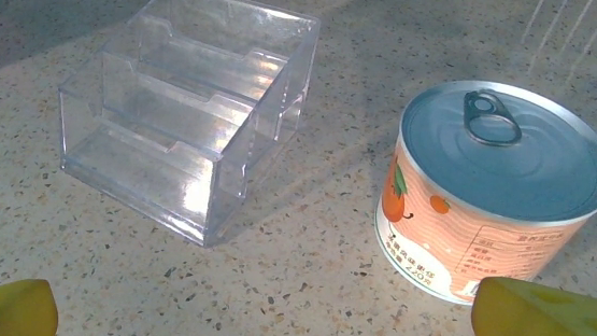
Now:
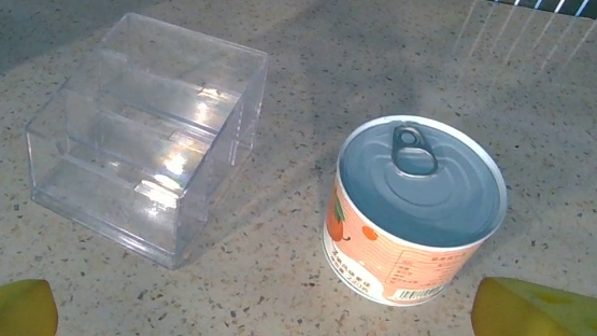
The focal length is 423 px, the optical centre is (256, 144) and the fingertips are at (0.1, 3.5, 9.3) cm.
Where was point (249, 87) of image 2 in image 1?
[297, 53]
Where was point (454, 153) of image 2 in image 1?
[540, 122]
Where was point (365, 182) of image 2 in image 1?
[433, 148]
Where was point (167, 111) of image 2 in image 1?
[208, 81]
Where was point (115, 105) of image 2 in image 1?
[155, 74]
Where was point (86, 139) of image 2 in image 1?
[122, 110]
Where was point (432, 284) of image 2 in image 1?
[515, 277]
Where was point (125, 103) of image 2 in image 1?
[165, 75]
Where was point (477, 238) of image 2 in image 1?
[578, 214]
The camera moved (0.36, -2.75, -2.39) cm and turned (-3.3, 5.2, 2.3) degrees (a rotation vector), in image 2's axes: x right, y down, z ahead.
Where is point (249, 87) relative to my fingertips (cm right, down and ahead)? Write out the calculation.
In image 1: (297, 53)
Lens distortion: small
With the camera's turn undone = (297, 53) rotated by (3.3, -5.2, -2.3) degrees = (255, 27)
Disparity in y = 27 − 87 = -60 px
Pixels from centre = 27 − 144 = -117 px
Depth = (focal length × move down − pixels from centre × move ahead) ÷ disparity = (423 × (-2.75) − (-117) × (-2.39)) ÷ (-60) = (-1163.25 − 279.63) ÷ (-60) = -1442.88 ÷ (-60) = 24.0 cm
Right of the camera = (x − centre x) × depth ÷ focal length = (249 − 256) × 24.0 ÷ 423 = -0.4 cm
Down from the camera = (y − centre y) × depth ÷ focal length = (87 − 144) × 24.0 ÷ 423 = -3.2 cm
Offset = (right, down, depth) − fingertips = (-0.4, -3.2, 24.0) − (0.1, 3.5, 9.3) = (-0.5, -6.7, 14.7) cm
Between the fingers? no
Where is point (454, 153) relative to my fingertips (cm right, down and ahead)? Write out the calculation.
In image 1: (540, 122)
Lens distortion: small
With the camera's turn undone = (540, 122) rotated by (3.3, -5.2, -2.3) degrees = (487, 89)
Disparity in y = 89 − 153 = -64 px
Pixels from centre = 89 − 144 = -55 px
Depth = (focal length × move down − pixels from centre × move ahead) ÷ disparity = (423 × (-2.75) − (-55) × (-2.39)) ÷ (-64) = (-1163.25 − 131.45) ÷ (-64) = -1294.7 ÷ (-64) = 20.2 cm
Right of the camera = (x − centre x) × depth ÷ focal length = (454 − 256) × 20.2 ÷ 423 = 9.5 cm
Down from the camera = (y − centre y) × depth ÷ focal length = (153 − 144) × 20.2 ÷ 423 = 0.4 cm
Offset = (right, down, depth) − fingertips = (9.5, 0.4, 20.2) − (0.1, 3.5, 9.3) = (9.4, -3.1, 10.9) cm
Between the fingers? no
